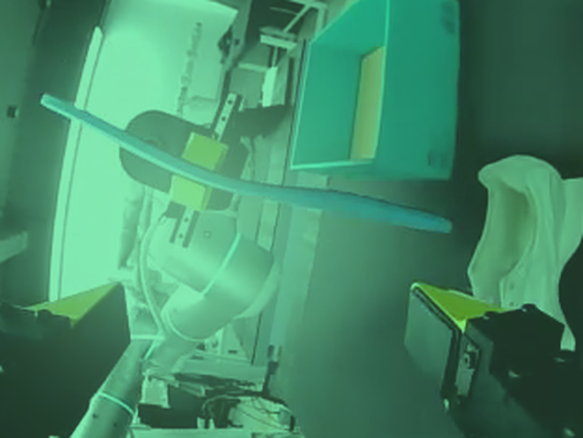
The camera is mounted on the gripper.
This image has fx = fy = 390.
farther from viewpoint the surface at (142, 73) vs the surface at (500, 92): the surface at (142, 73)
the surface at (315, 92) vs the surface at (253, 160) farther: the surface at (253, 160)
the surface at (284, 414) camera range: 2.2 m
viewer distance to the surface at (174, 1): 4.4 m
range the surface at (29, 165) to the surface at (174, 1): 2.9 m
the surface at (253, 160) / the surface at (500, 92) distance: 1.5 m
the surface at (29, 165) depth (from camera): 4.1 m
